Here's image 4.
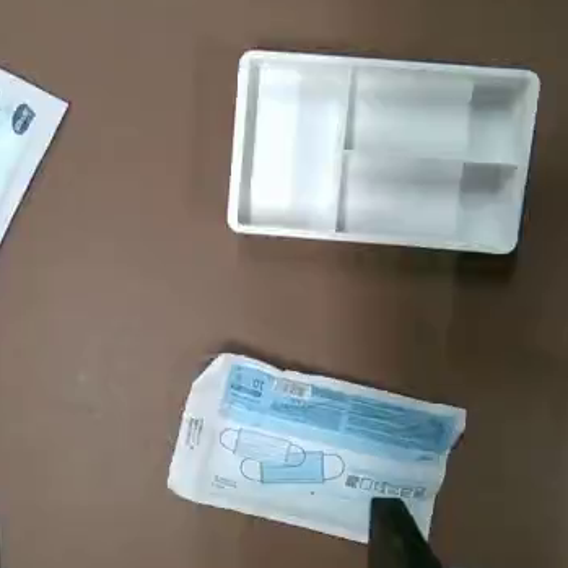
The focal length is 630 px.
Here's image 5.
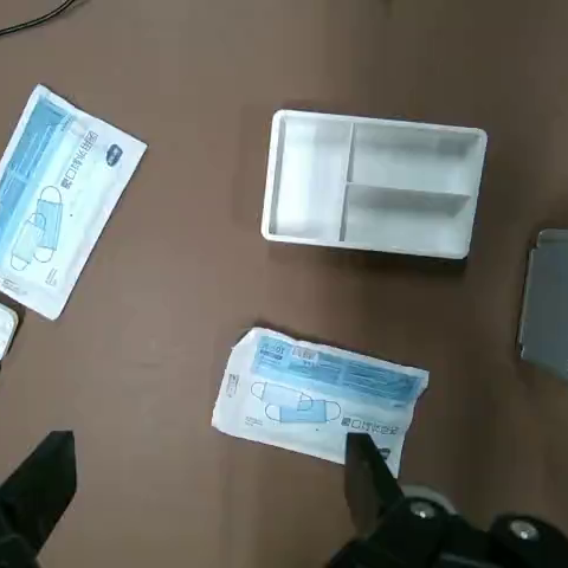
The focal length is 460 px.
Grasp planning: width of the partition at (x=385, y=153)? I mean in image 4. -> 148 mm
